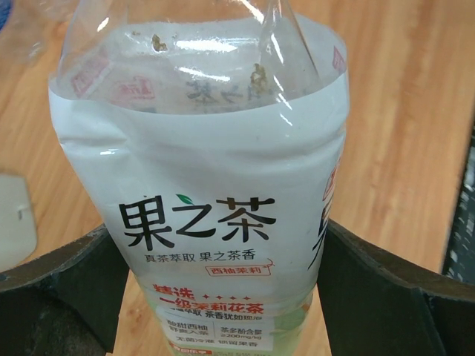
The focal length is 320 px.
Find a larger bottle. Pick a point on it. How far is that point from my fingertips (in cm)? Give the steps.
Where the fingertips would meet: pixel (224, 218), depth: about 14.9 cm
Larger bottle: pixel (200, 84), depth: about 7.8 cm
Ahead = object depth - fingertip depth = 7.8 - 14.9 = -7.1 cm
Right of the fingertips: about -0.5 cm
Down from the fingertips: about -4.1 cm
Straight-line distance = sqrt(ahead^2 + right^2 + down^2) = sqrt((-7.1)^2 + (-0.5)^2 + (-4.1)^2) = 8.2 cm
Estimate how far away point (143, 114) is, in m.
0.074
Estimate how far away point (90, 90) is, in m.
0.078
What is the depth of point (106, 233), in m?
0.110
